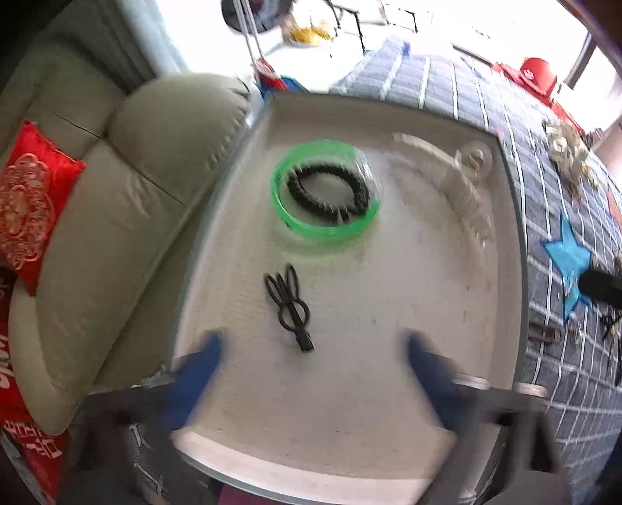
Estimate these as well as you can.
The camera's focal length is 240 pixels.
In camera coordinates, the small black hair clip at (289, 307) has a depth of 14.7cm.
Along the camera's viewing axis, pixel (412, 168) is 17.3cm out.
In camera coordinates, the beige armchair at (128, 202) has a depth of 29.5cm.
